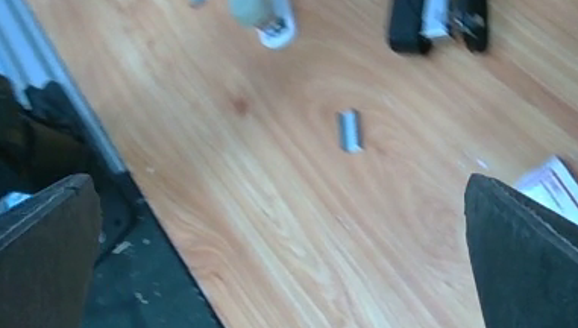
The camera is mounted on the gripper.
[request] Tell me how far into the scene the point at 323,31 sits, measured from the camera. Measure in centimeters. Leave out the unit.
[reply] 49.5
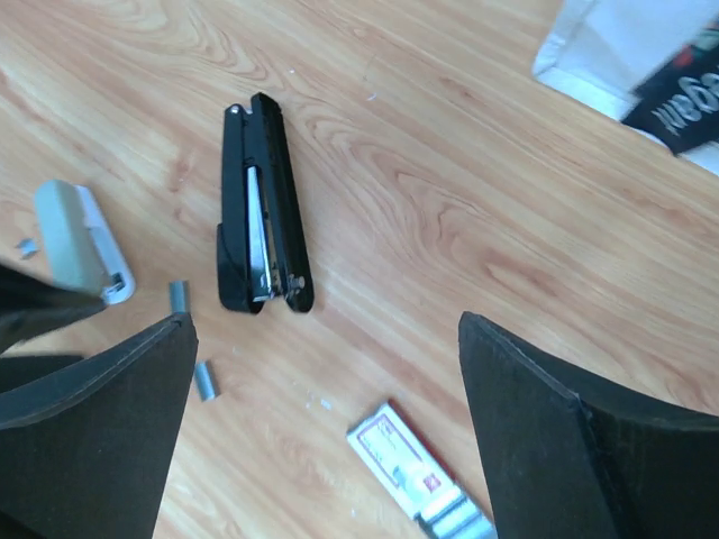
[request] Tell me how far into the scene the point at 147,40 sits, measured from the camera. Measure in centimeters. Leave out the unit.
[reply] 37.7
